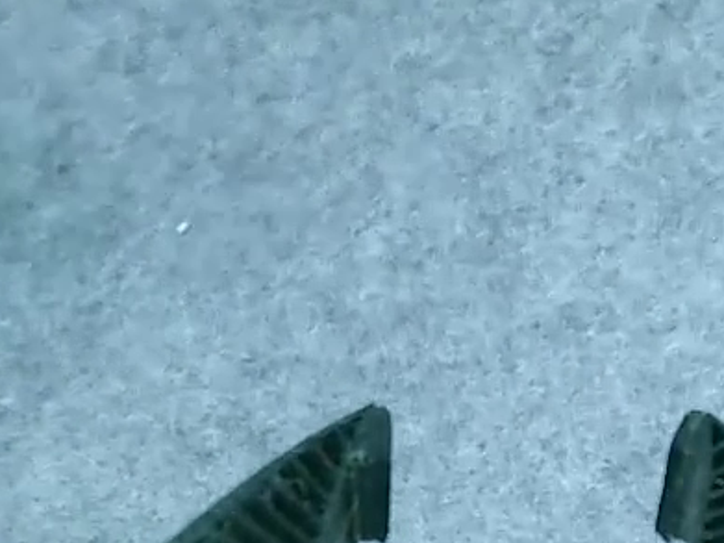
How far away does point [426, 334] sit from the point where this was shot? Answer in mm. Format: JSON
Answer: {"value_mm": 227}
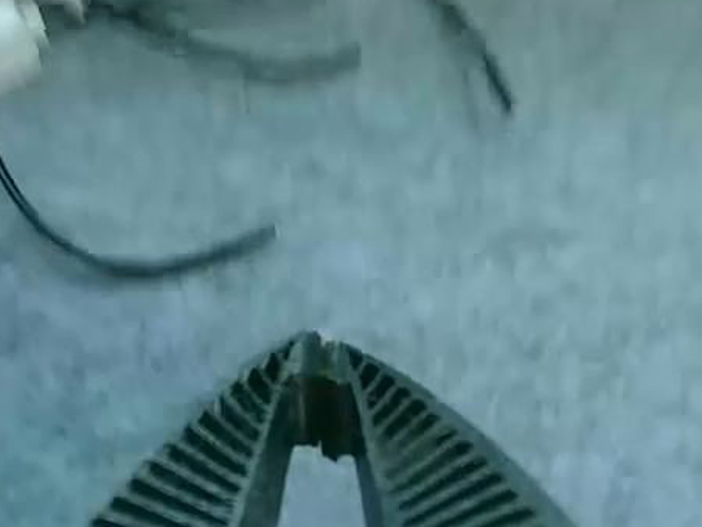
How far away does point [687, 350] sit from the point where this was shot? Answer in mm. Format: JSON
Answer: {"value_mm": 223}
